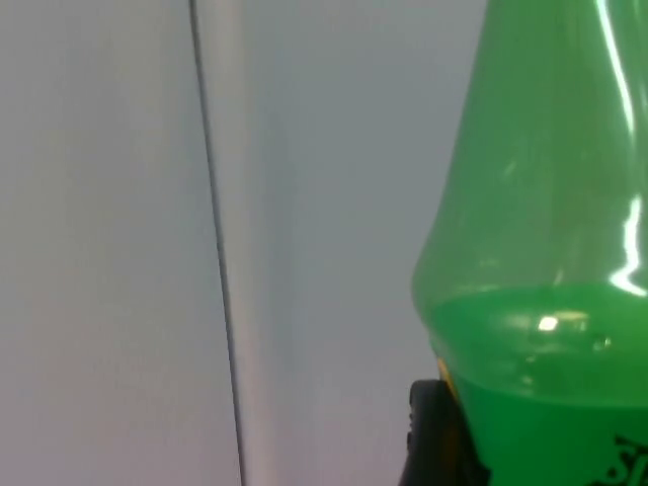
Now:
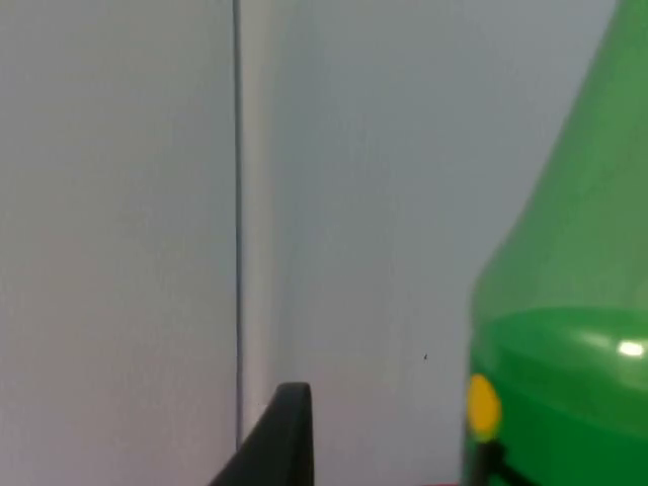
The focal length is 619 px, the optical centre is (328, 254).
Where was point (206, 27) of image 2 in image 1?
[189, 292]
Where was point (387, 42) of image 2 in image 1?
[356, 253]
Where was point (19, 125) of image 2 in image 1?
[30, 425]
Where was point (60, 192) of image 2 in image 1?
[71, 470]
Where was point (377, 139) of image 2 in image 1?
[356, 336]
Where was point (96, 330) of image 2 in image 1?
out of view
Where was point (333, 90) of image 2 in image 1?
[311, 308]
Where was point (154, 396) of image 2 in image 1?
out of view
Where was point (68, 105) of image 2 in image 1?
[71, 396]
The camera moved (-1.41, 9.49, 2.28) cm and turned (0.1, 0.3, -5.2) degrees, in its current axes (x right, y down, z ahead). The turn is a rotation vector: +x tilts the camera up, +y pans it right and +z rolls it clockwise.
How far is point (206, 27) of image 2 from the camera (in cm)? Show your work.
In image 1: (189, 292)
Lens distortion: small
Corrected for the turn = (189, 292) rotated by (-0.1, -0.3, 5.2) degrees = (183, 280)
Parallax in y = 280 - 27 = 253 px
Pixels from centre = 280 - 254 = 26 px
Depth = (focal length × move down - pixels from centre × move ahead) / parallax = (619 × 9.49 - 26 × 2.28) / 253 = (5874.31 - 59.28) / 253 = 5815.03 / 253 = 23.0 cm
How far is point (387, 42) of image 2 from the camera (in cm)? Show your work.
In image 1: (356, 253)
Lens distortion: small
Corrected for the turn = (356, 253) rotated by (-0.1, -0.3, 5.2) degrees = (353, 256)
Parallax in y = 256 - 42 = 214 px
Pixels from centre = 256 - 254 = 2 px
Depth = (focal length × move down - pixels from centre × move ahead) / parallax = (619 × 9.49 - 2 × 2.28) / 214 = (5874.31 - 4.56) / 214 = 5869.75 / 214 = 27.4 cm
